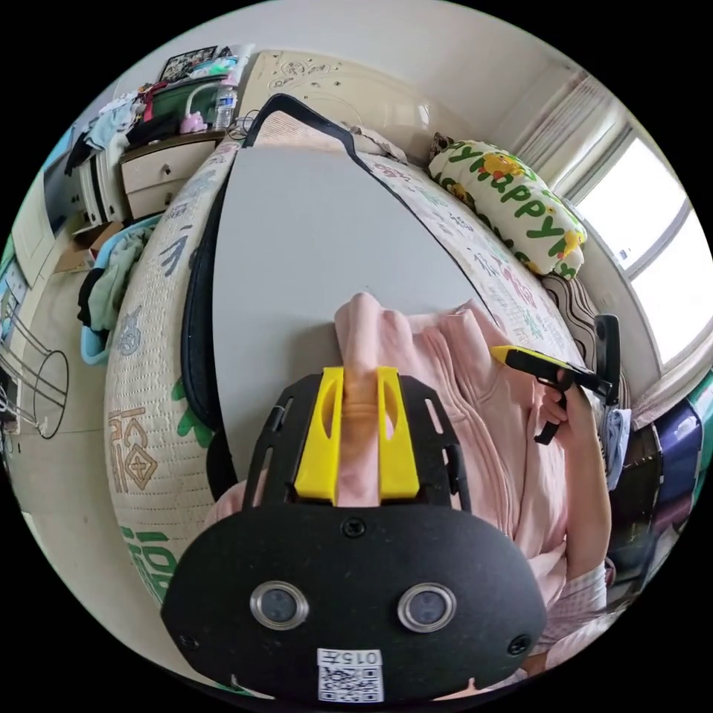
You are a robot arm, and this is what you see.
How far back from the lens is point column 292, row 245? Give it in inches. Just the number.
10.2
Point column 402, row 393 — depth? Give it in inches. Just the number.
4.0
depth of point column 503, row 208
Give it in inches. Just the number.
30.8
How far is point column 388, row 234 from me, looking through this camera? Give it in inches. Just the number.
14.6
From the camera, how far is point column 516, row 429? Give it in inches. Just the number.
8.5
